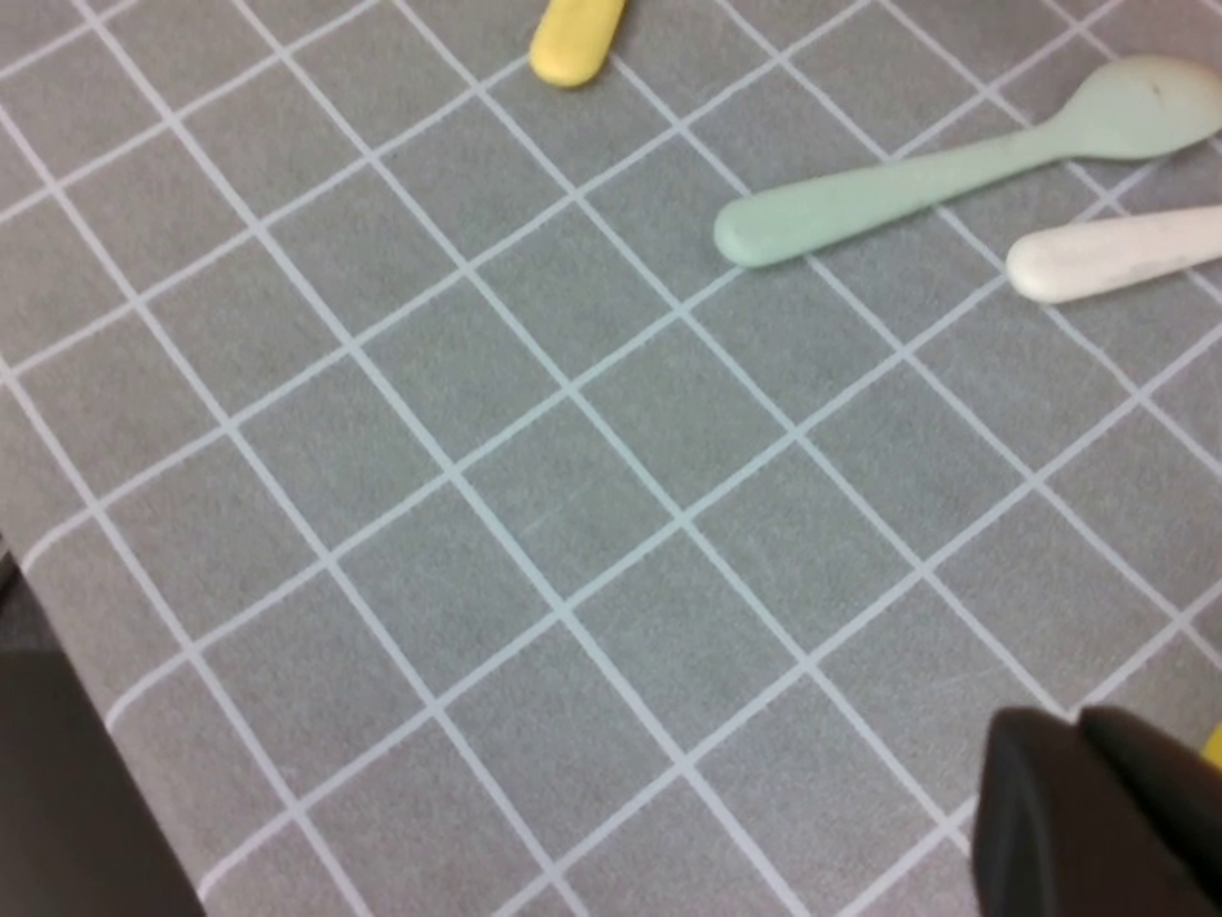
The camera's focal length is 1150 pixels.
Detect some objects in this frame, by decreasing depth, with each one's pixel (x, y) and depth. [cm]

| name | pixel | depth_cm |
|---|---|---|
| green spoon | [1137, 107] | 33.2 |
| white utensil handle | [1075, 260] | 31.7 |

